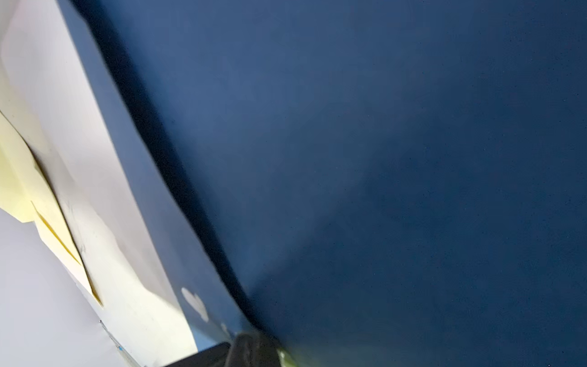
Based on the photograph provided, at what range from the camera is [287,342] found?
9.6 cm

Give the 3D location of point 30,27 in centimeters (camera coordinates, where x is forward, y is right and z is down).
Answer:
(8.6, -8.5, -4.7)

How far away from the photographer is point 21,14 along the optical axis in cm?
8.5

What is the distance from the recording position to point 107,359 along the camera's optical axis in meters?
0.673

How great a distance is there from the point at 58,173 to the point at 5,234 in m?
0.529

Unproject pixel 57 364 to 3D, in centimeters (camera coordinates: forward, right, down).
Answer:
(58.8, -50.0, 35.7)

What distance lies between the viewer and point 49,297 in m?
0.571

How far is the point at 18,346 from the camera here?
0.533 metres

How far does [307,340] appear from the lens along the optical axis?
87 millimetres

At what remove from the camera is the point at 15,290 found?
52.5 centimetres

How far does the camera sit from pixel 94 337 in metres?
0.647

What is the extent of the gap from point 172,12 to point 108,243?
0.581 feet

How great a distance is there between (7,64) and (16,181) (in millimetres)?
248

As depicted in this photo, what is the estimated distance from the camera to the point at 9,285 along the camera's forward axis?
517mm

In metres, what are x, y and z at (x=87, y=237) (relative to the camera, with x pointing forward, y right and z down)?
(0.214, -0.158, 0.038)
